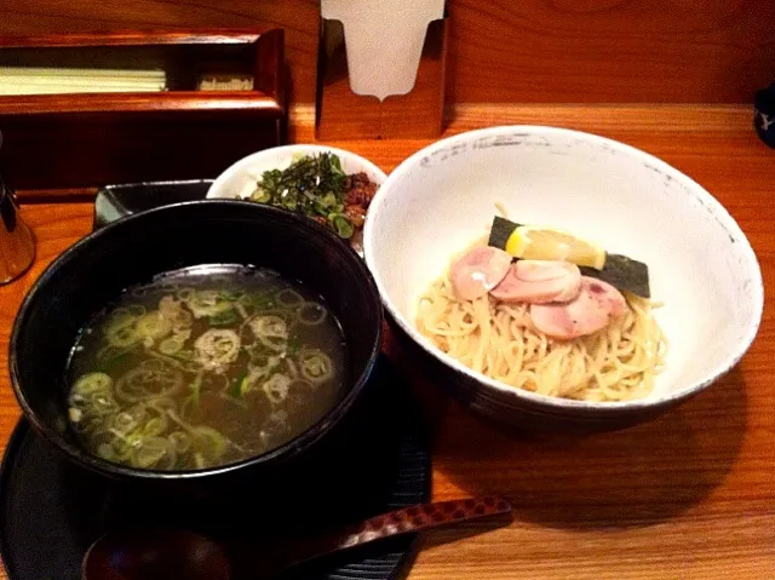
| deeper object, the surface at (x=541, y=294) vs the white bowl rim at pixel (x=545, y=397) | the surface at (x=541, y=294) |
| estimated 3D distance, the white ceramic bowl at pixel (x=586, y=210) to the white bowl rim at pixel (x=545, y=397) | 7.9 inches |
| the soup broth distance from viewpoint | 21.9 inches |
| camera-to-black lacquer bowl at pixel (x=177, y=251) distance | 23.0 inches |
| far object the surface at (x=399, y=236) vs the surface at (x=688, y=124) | the surface at (x=688, y=124) |
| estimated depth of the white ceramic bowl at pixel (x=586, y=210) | 26.8 inches |
